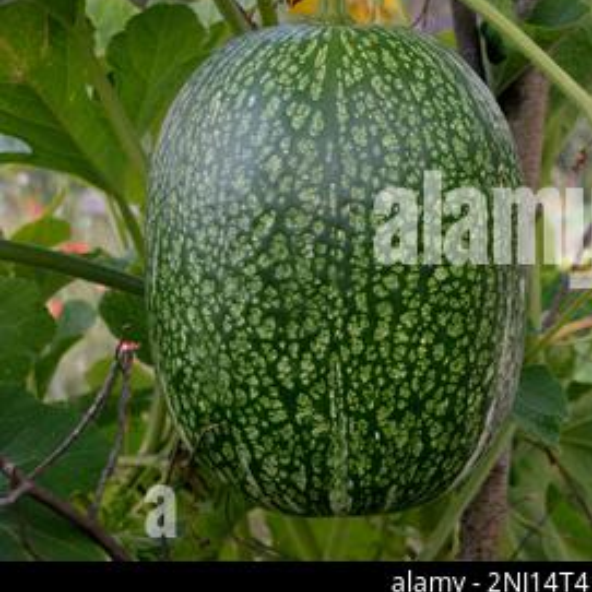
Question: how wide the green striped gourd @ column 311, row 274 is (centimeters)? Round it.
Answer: 18 cm

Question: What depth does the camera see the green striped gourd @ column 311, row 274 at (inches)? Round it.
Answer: 40 in

